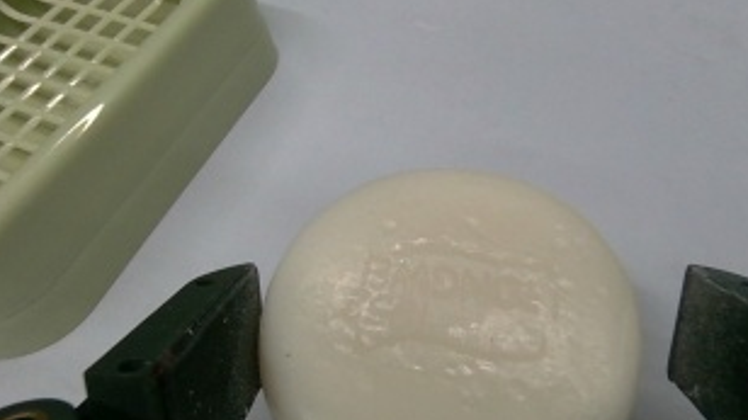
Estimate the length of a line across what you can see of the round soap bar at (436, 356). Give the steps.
Real size ≈ 6.0 cm
Opposite edges: (261, 356), (637, 356)
Apparent size = 637 − 261 = 376 px
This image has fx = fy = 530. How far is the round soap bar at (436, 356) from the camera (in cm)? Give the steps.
Depth = focal length × real size ÷ apparent size = 530 × 6.0 ÷ 376 = 8.5 cm
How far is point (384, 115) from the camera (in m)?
0.156
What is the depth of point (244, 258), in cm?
13.3
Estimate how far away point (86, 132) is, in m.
0.110
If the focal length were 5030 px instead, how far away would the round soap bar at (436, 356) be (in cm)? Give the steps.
Depth = focal length × real size ÷ apparent size = 5030 × 6.0 ÷ 376 = 80.3 cm
